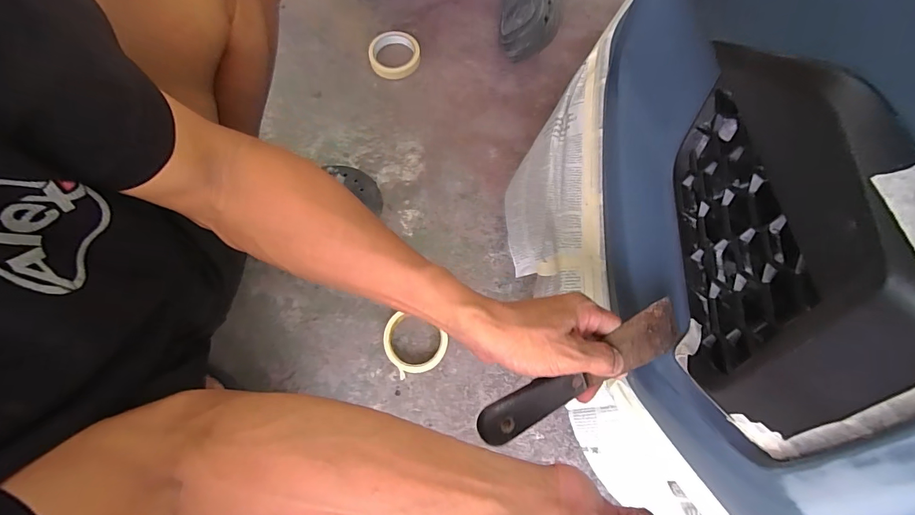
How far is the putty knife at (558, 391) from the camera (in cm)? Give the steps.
Edge pixels: (481, 438), (673, 318)
True size across the line of sight ≈ 19.1 cm
Size in the image = √((673 − 481)² + (438 − 318)²) = 226 px
Focal length ≈ 400 px
Depth = focal length × true size ÷ size in the image = 400 × 19.1 ÷ 226 = 33.8 cm
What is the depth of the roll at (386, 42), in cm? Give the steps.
Edge pixels: (367, 53), (420, 53)
True size across the line of sight ≈ 10.1 cm
Size in the image = 420 − 367 = 53 px
Depth = focal length × true size ÷ size in the image = 400 × 10.1 ÷ 53 = 76.2 cm
